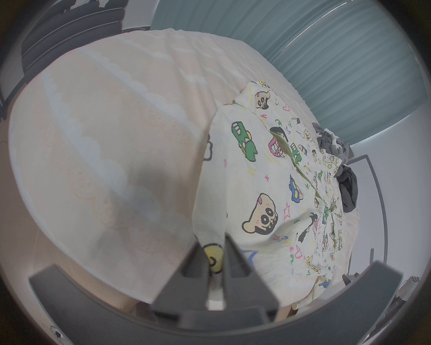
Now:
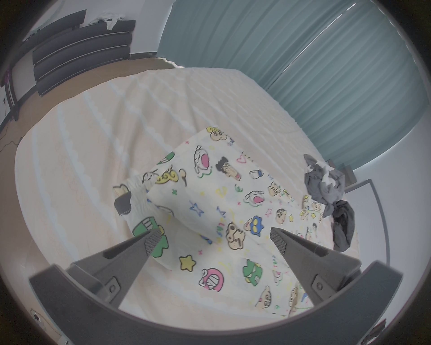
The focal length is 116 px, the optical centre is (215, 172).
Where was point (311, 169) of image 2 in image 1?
[320, 135]
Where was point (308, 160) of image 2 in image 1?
[316, 128]
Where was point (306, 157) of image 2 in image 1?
[315, 125]
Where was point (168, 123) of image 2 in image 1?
[222, 69]
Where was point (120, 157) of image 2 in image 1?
[194, 83]
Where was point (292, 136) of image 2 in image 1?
[301, 105]
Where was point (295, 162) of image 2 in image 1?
[309, 126]
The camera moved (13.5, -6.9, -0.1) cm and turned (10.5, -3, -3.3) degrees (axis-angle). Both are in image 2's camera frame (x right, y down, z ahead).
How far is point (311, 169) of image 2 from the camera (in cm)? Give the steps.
Match in image 1: (320, 135)
Lens distortion: too large to triangulate
Depth ≈ 50.0 cm
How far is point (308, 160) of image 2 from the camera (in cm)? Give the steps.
Match in image 1: (316, 128)
Lens distortion: too large to triangulate
Depth ≈ 55.6 cm
